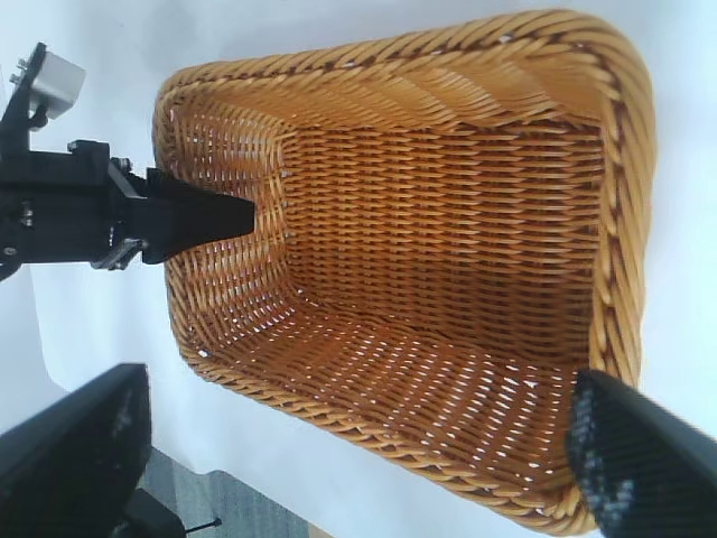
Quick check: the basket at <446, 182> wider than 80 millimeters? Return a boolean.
true
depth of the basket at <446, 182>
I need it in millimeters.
314 millimeters
